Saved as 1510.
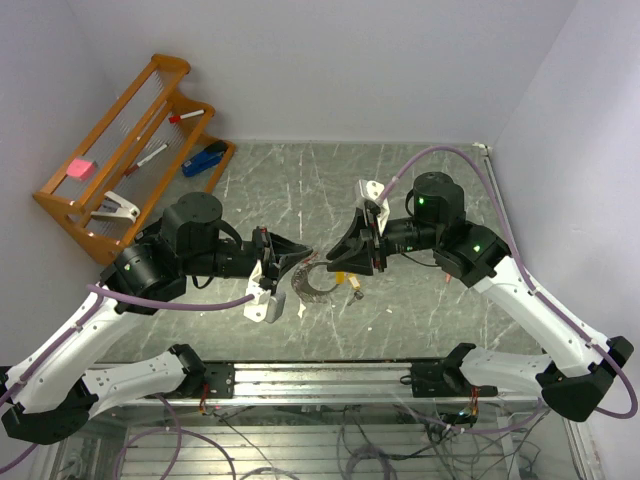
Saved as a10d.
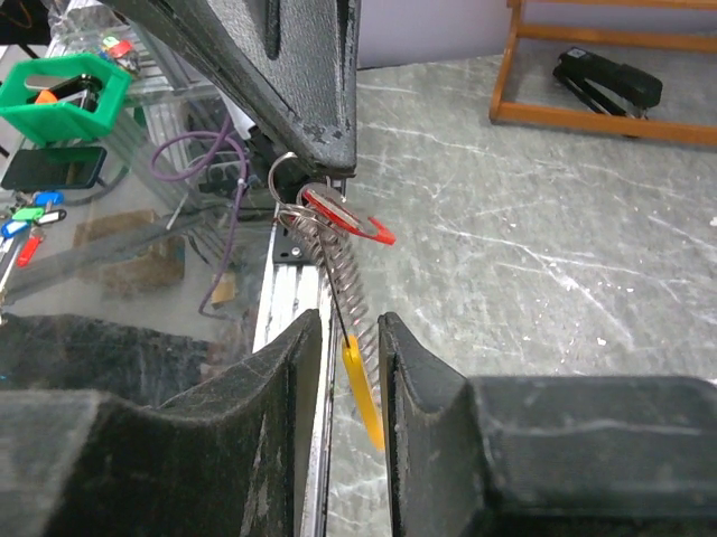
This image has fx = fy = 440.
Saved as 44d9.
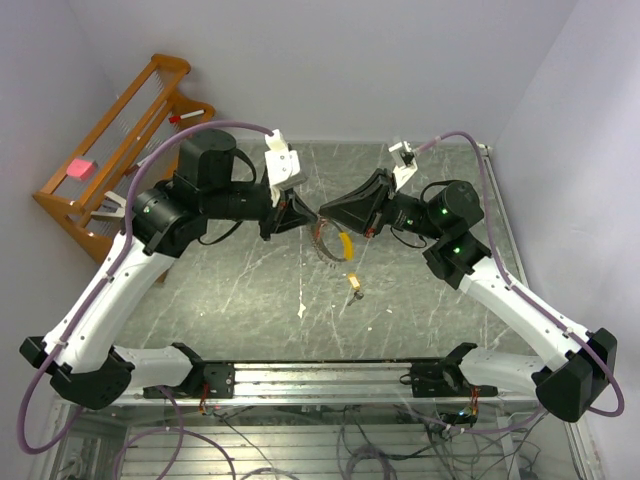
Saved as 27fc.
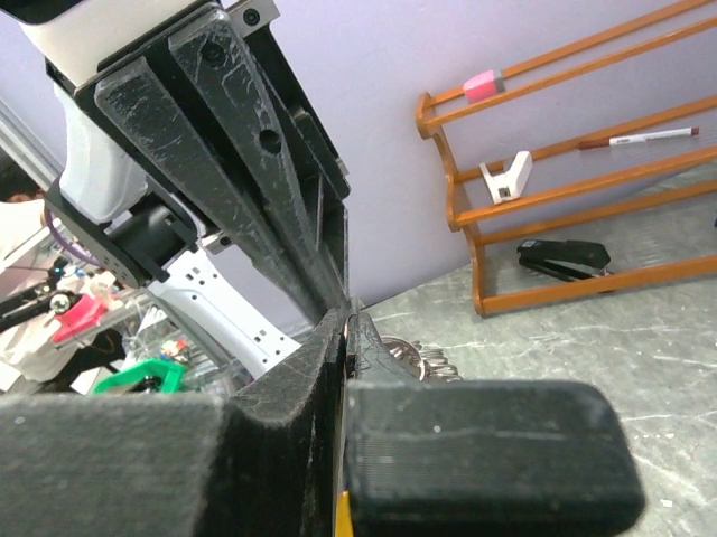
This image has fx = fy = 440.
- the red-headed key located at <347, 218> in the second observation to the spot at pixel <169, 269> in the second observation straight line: 20.1 inches
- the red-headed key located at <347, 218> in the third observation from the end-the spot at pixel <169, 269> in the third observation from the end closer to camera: the red-headed key located at <347, 218> in the third observation from the end
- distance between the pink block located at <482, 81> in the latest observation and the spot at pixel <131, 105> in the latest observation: 20.8 inches
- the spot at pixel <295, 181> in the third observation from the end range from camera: 20.4 inches
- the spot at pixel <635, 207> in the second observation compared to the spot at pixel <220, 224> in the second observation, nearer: the spot at pixel <635, 207> in the second observation
